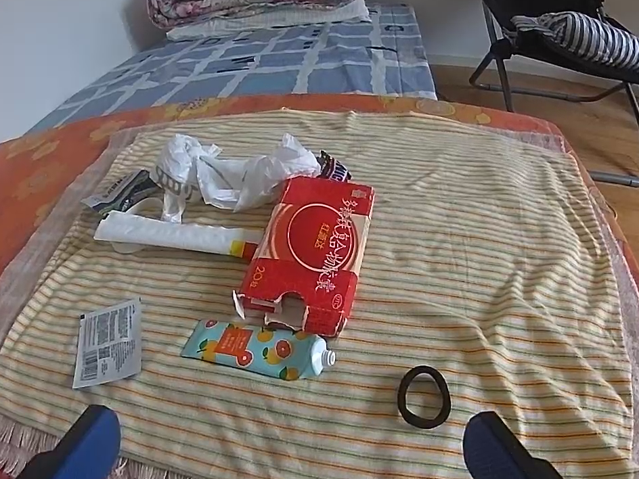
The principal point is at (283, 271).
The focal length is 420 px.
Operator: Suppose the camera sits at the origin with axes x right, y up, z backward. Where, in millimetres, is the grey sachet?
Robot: -145, -43, -310
